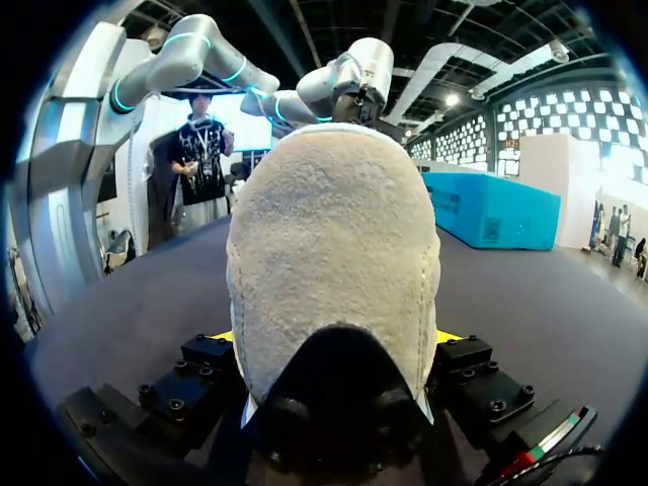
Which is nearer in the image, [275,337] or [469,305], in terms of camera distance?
[275,337]

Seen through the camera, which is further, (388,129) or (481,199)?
(481,199)

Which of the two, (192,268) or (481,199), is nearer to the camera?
(192,268)

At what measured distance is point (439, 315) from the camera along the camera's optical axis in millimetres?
169

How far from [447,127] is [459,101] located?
1.576 meters

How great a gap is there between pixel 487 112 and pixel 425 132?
8.022 ft

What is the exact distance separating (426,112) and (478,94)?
2.317 metres

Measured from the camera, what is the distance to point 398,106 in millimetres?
5456

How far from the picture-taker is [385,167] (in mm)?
61

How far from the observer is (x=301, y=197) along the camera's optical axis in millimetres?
59

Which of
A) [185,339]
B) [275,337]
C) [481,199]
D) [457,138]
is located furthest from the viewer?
[457,138]

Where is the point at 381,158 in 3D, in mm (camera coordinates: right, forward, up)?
(13, 61, 28)

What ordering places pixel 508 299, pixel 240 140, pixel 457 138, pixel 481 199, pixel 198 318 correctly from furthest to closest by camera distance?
pixel 457 138 → pixel 240 140 → pixel 481 199 → pixel 508 299 → pixel 198 318

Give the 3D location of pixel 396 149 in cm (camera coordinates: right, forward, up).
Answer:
(1.9, 6.4, 3.3)

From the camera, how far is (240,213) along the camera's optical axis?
0.205ft

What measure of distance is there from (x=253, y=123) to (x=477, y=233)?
7.104 feet

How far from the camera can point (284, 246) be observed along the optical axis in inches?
2.29

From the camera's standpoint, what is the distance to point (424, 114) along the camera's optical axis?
5800 mm

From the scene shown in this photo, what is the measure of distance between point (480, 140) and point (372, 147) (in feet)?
23.691

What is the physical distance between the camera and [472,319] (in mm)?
157

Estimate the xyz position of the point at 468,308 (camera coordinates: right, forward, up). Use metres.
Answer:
(0.126, 0.173, -0.058)

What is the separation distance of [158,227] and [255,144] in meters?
1.567

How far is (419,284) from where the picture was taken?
0.061 meters
